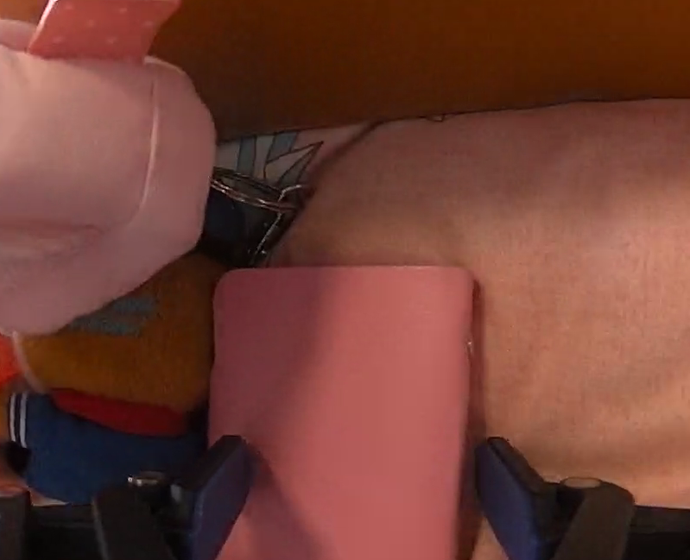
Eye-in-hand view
Range to pixel x=357, y=80?
(1) 14.5 cm (2) 8.0 cm
(1)
How far is pixel x=225, y=10 from where the picture was taken?
(1) 8.2 cm (2) 11.8 cm
(2)
distance from camera to pixel x=255, y=208?
(1) 8.6 cm (2) 18.2 cm
(2)
Estimate the real-world distance between pixel x=360, y=383 and pixel x=644, y=424.
(1) 3.5 cm (2) 5.9 cm (3) 2.1 cm
(2)
Find the depth of pixel x=360, y=383.
(1) 13.6 cm (2) 25.4 cm
(1)
So how far is pixel x=420, y=295 from pixel x=255, y=120?
(1) 24.9 cm (2) 3.9 cm (3) 7.2 cm (4) 13.4 cm
(3)
What is the distance between the camera and pixel x=644, y=424?
(1) 42.6 cm (2) 11.2 cm (3) 21.8 cm (4) 5.7 cm
(2)
